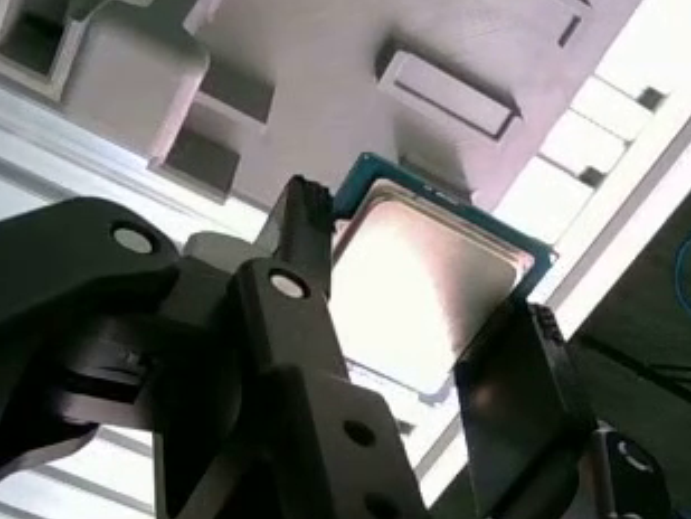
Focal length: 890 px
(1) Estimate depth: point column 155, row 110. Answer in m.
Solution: 0.222 m
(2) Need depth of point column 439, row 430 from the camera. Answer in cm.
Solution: 45.7 cm
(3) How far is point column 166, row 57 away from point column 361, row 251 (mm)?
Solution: 99 mm
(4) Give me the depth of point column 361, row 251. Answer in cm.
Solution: 14.3 cm
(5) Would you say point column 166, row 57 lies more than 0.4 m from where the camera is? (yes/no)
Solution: no
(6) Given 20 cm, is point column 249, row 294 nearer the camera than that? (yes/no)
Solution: yes
